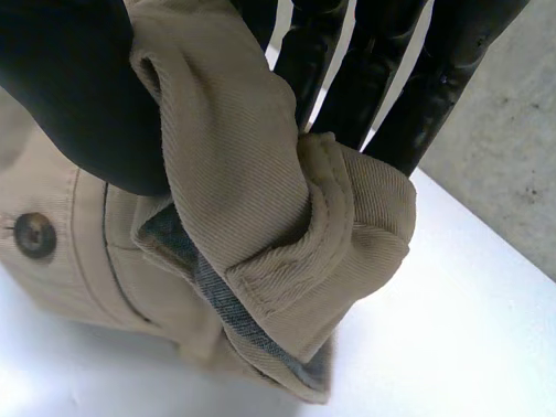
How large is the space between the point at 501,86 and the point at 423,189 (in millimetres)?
177

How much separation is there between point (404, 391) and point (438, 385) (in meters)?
0.040

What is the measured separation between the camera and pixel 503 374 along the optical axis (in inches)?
15.38

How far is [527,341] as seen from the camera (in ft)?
1.499

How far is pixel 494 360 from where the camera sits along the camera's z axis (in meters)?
0.400

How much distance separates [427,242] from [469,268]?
57 mm

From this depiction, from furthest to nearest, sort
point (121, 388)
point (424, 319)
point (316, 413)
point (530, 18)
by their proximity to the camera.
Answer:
point (530, 18) > point (424, 319) > point (316, 413) > point (121, 388)

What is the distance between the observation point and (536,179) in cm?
61.9

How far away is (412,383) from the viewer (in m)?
0.326

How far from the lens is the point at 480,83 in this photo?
64.1 cm

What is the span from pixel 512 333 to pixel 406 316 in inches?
5.60

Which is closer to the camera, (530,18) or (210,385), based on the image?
(210,385)

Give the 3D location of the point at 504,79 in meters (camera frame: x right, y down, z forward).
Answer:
(0.318, -0.180, 0.622)

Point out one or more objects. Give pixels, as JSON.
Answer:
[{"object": "bunched waistband", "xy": [273, 233]}, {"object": "brown button", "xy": [35, 233]}]

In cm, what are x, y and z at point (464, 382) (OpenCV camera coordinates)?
(15.1, 14.0, 35.6)

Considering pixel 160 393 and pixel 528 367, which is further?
pixel 528 367

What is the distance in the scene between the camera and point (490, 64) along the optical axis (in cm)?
62.9

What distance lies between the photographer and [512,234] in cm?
64.9
